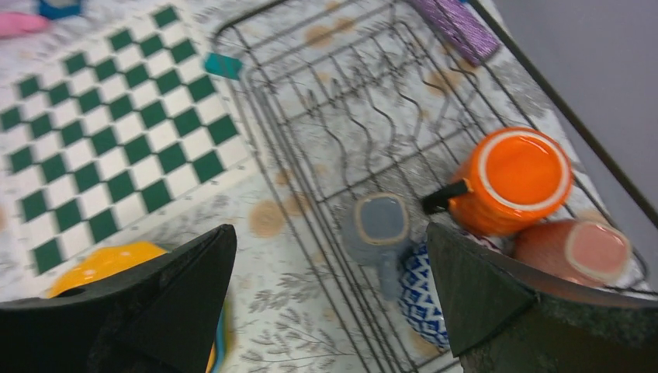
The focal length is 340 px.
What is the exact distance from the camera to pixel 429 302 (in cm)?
29.3

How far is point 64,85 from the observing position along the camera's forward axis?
48.2 cm

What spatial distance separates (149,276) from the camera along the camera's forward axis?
87 millimetres

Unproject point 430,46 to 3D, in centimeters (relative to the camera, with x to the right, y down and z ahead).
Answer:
(13.1, -19.3, 44.7)

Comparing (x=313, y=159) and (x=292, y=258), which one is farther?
(x=313, y=159)

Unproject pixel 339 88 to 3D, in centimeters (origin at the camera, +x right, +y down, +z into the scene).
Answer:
(0.9, -13.3, 44.0)

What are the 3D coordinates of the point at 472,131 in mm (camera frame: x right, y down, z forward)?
(171, -71, 408)

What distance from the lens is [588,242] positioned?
253mm

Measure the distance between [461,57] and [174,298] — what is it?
45.2 cm

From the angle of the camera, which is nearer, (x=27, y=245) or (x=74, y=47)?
(x=27, y=245)

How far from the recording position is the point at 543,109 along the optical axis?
40.8 cm

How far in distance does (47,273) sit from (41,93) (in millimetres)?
264

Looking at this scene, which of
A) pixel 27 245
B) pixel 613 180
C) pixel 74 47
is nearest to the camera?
pixel 613 180

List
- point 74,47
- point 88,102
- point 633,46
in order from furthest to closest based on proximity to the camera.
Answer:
point 74,47
point 88,102
point 633,46

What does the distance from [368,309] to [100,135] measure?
418 mm

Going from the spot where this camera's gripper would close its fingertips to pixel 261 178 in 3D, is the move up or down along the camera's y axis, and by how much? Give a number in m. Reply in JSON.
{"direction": "up", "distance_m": 0.033}

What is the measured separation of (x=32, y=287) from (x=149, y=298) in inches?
18.02

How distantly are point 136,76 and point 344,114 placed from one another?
30.4 cm

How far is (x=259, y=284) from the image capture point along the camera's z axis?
1.241ft

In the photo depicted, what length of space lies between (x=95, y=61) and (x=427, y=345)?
1.919 ft

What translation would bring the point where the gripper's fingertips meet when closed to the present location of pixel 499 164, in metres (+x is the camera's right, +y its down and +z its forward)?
(0.142, -0.040, 0.134)

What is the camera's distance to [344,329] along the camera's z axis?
357 mm

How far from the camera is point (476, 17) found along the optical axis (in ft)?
1.447

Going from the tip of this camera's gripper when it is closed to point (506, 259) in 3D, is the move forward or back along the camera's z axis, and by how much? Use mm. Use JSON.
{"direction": "back", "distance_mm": 51}

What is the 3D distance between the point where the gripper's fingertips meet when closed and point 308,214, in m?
0.249

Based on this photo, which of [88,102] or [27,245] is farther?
[88,102]

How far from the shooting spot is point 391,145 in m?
0.412
